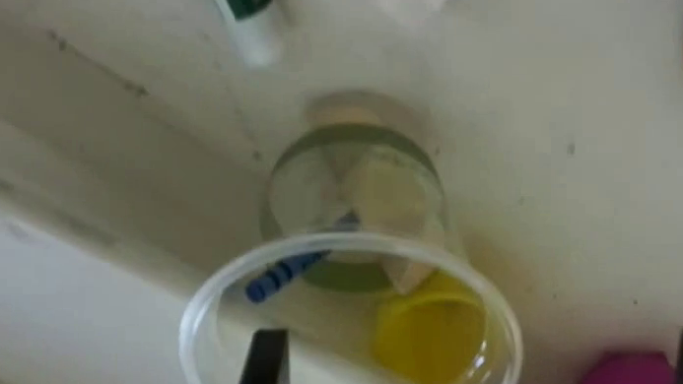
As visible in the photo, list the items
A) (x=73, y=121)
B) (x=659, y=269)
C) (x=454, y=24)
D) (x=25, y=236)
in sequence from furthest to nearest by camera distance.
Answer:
(x=659, y=269), (x=73, y=121), (x=454, y=24), (x=25, y=236)

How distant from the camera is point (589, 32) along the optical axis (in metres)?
0.252

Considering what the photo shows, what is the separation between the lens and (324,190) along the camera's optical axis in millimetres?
224

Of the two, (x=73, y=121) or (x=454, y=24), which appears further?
(x=73, y=121)

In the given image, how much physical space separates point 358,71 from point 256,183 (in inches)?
2.55

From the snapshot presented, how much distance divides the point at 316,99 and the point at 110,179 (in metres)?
0.090

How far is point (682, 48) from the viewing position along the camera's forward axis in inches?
9.95

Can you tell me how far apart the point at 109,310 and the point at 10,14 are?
108mm

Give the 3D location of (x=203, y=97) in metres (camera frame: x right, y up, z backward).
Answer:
(-0.051, 0.034, -0.272)

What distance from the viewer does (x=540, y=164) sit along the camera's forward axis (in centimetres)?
28.5

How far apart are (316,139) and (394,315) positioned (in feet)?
0.293

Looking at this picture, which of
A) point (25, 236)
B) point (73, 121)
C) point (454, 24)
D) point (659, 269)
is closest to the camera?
point (25, 236)

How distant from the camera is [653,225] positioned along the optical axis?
0.301 meters

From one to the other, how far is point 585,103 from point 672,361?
157mm

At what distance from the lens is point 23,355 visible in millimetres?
251

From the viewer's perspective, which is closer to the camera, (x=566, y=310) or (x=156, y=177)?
(x=156, y=177)

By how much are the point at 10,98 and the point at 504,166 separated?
18.9 centimetres

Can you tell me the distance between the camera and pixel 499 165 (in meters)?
0.285

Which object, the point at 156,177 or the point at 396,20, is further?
the point at 156,177

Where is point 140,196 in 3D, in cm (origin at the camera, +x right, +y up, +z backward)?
(-8.2, -0.2, -29.6)

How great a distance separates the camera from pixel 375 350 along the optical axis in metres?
0.289

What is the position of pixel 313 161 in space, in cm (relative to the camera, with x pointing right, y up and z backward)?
(-0.9, 0.9, -23.3)

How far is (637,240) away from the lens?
305 mm
